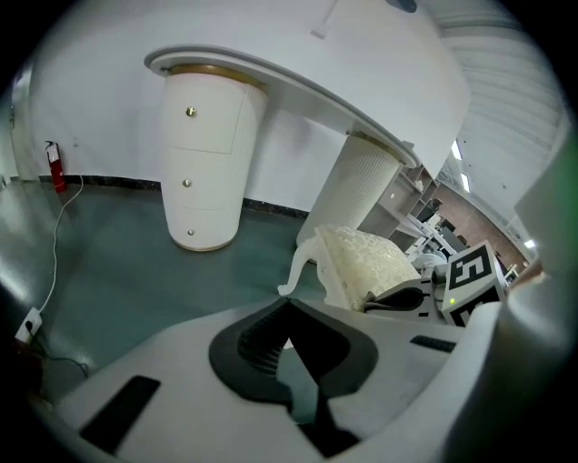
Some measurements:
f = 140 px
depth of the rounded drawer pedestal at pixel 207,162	38.6 centimetres
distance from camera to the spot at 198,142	33.1 centimetres
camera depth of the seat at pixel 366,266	27.4 centimetres
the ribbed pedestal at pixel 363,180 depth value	54.9 centimetres
